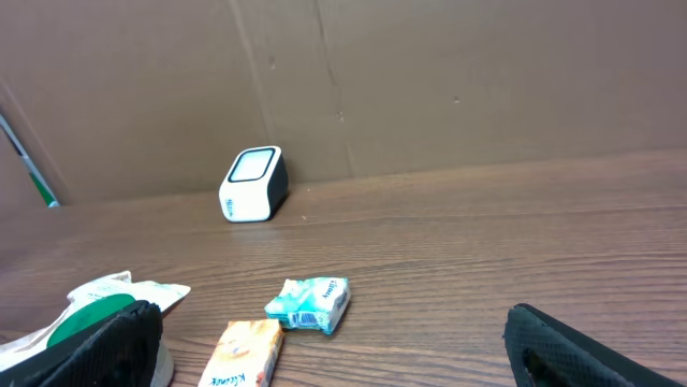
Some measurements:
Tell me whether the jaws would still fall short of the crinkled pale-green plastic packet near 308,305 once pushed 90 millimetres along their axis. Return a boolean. true
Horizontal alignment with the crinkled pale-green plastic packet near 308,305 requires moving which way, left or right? left
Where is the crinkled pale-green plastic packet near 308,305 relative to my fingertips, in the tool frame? left: 31 millimetres; down: 161 millimetres; forward: 180 millimetres
